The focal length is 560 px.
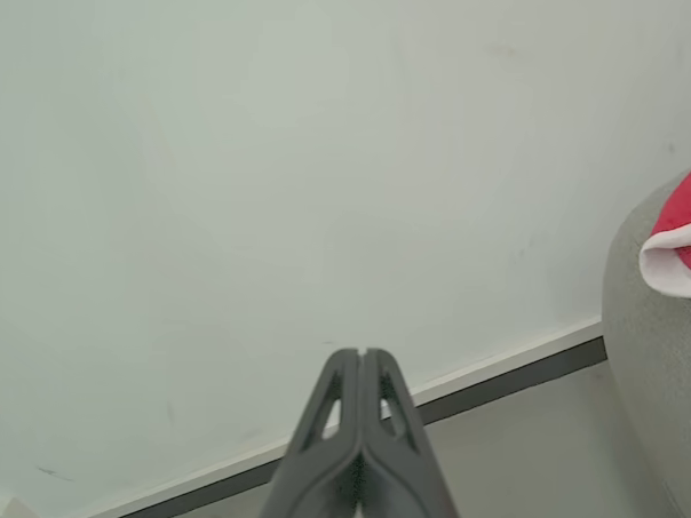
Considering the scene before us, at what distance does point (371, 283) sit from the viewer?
0.726 metres

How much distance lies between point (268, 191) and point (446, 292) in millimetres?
258

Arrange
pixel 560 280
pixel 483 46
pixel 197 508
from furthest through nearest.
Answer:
pixel 197 508
pixel 560 280
pixel 483 46

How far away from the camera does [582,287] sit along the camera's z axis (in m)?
0.711

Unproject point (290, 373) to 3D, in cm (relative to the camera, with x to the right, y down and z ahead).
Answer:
(-8.1, 16.4, 79.5)

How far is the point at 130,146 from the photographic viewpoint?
26.47 inches

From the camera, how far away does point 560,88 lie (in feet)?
2.013

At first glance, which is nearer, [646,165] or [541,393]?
[646,165]

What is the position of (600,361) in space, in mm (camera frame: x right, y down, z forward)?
(352, 142, 750)

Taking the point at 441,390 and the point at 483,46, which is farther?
the point at 441,390

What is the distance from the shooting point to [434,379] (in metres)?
0.783

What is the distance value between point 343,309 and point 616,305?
15.34 inches

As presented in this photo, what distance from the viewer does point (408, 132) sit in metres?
0.644

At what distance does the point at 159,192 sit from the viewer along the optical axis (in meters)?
0.694

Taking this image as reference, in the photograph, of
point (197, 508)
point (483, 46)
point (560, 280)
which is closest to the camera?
point (483, 46)

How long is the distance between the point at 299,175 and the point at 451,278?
0.751ft

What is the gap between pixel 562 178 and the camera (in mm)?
654

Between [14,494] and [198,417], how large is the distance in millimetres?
400

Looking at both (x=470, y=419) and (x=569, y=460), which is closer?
(x=569, y=460)

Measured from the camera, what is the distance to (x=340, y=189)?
676 mm

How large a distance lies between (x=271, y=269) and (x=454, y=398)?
32.0 cm

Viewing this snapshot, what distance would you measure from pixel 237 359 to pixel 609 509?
511 mm

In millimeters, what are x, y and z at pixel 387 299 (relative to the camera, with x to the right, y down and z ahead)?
(54, 53, 735)
